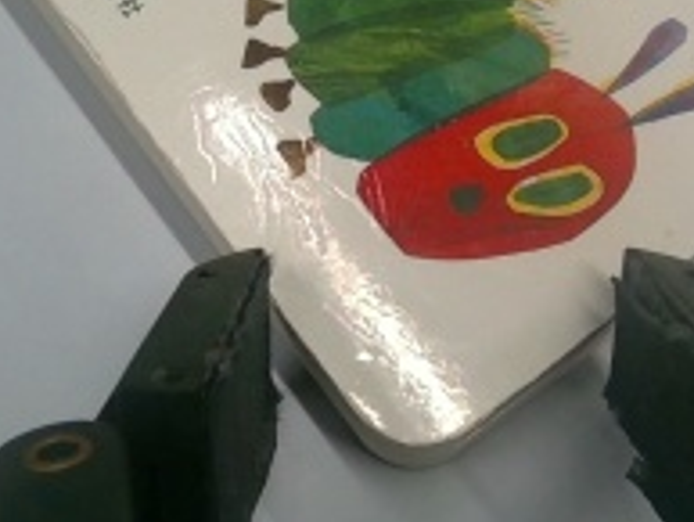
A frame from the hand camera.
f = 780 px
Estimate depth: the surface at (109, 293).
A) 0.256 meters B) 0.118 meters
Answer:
B)
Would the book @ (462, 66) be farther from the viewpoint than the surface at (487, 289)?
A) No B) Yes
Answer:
B)
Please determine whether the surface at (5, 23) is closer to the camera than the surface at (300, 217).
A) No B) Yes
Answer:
A)
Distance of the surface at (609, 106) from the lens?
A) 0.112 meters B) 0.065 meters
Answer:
A)
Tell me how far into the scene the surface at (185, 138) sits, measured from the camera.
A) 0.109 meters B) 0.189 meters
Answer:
A)
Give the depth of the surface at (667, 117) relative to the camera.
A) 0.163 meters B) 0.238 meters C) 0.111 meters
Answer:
C)
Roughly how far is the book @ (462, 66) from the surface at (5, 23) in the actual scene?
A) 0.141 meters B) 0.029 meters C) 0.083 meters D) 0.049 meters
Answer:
C)
